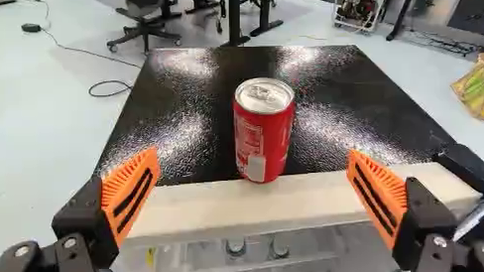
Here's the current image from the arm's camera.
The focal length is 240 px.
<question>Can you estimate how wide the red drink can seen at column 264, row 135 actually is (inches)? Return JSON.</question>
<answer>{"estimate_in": 2.1}</answer>
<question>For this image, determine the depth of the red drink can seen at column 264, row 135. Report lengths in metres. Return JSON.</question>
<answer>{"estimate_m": 0.216}</answer>
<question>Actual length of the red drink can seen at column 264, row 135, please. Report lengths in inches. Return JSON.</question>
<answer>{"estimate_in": 4.5}</answer>
